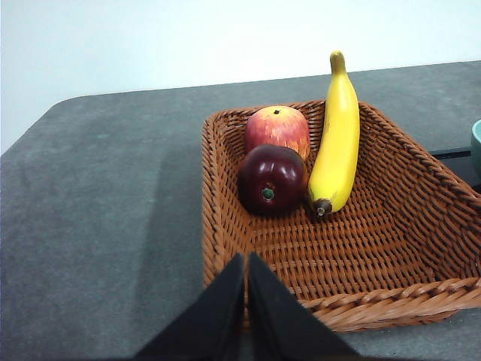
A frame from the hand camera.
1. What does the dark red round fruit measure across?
6.1 cm
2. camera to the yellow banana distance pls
29.6 cm
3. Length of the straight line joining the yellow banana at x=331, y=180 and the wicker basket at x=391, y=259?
7.9 cm
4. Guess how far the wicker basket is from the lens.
26.8 cm
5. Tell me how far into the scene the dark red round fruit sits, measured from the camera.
28.8 cm
